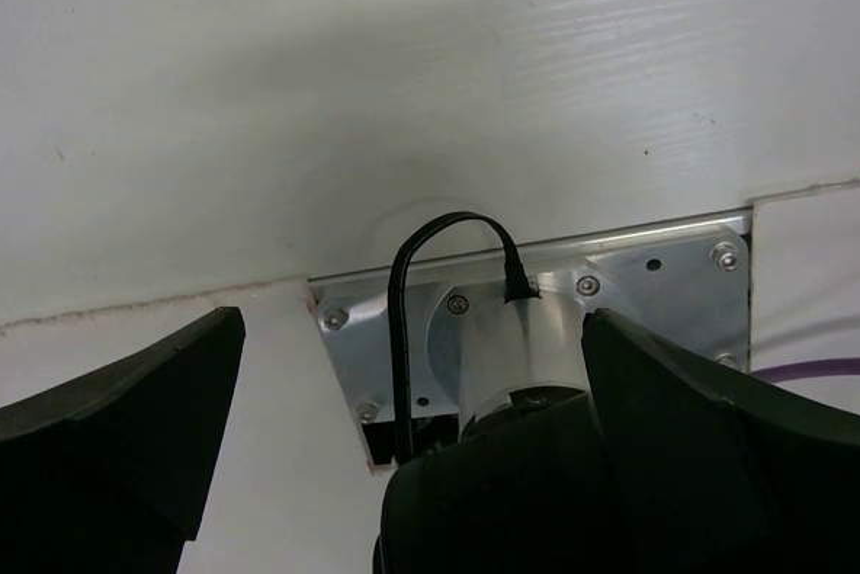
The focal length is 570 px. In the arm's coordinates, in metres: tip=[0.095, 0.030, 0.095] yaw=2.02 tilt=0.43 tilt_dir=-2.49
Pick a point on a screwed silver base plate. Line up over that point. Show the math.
Screwed silver base plate: pixel (677, 276)
Where the gripper would land: (437, 172)
Error right in the picture ≈ 0.101 m
Error up in the picture ≈ -0.034 m
Picture right, in the arm's axes = (cos(yaw), sin(yaw)) = (cos(2.02), sin(2.02)) = (-0.434, 0.901)
Picture up, in the arm's axes = (-sin(yaw), cos(yaw)) = (-0.901, -0.434)
Move = error right · picture right + error up · picture up = 0.101 · (-0.434, 0.901) + (-0.034) · (-0.901, -0.434) = (-0.013, 0.106) m
Target = tip + move = (0.095, 0.030) + (-0.013, 0.106) = (0.082, 0.136) m
Distance to move = √((-0.013)² + 0.106²) = 0.107 m
Lined up already (within 0.02 m)? 0.107 ≥ 0.02, so no
